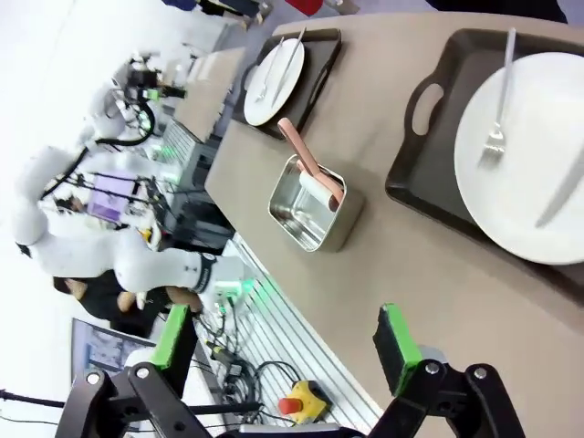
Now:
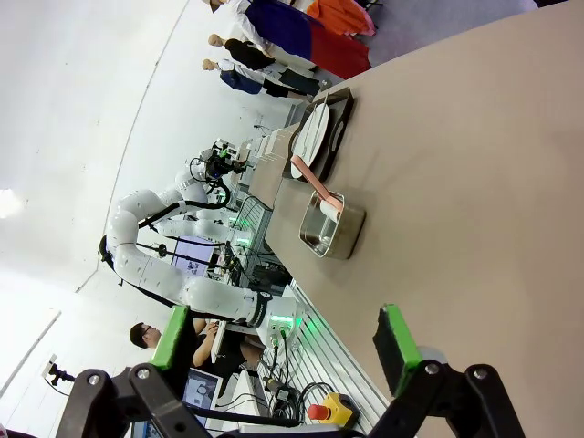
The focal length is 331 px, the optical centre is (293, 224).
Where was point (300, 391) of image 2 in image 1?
[254, 365]
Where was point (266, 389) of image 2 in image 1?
[212, 357]
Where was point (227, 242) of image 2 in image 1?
[153, 177]
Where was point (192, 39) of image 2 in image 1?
out of view
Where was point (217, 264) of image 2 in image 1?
[139, 197]
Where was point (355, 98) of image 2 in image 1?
[344, 42]
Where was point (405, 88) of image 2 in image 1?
[427, 51]
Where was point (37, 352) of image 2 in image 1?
out of view
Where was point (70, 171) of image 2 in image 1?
out of view
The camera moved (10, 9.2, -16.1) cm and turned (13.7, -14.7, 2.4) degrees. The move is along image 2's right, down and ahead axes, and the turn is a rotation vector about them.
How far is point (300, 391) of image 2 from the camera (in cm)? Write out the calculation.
Match in image 1: (254, 365)
Lens distortion: too large to triangulate
Depth by eye ~ 92.7 cm
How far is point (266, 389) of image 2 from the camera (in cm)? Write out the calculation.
Match in image 1: (212, 357)
Lens distortion: too large to triangulate
Depth by eye ~ 107.9 cm
